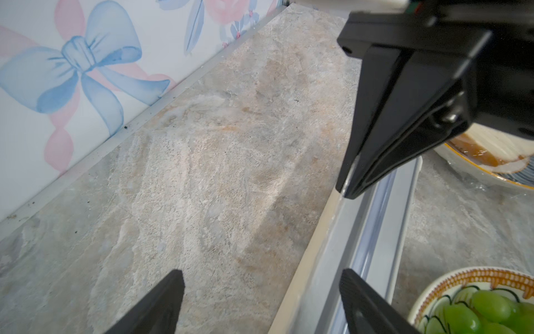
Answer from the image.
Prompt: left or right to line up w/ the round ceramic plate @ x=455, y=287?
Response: Right

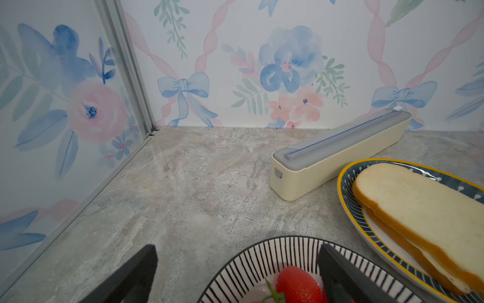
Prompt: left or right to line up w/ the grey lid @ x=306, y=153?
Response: Right

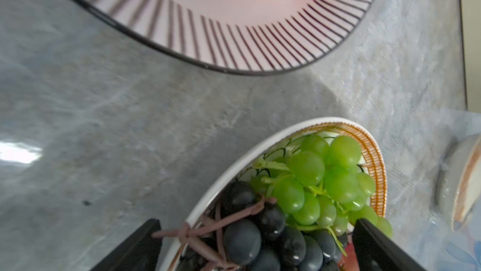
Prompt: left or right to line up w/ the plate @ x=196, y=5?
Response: Left

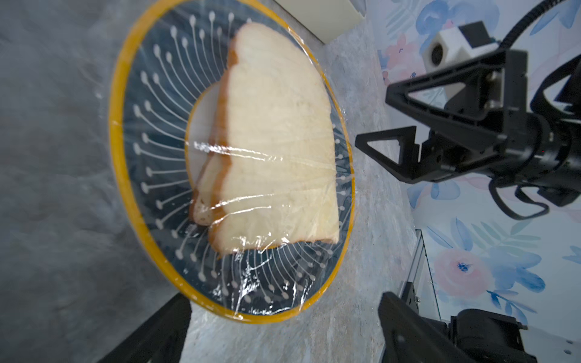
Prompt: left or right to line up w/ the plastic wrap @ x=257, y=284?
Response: Left

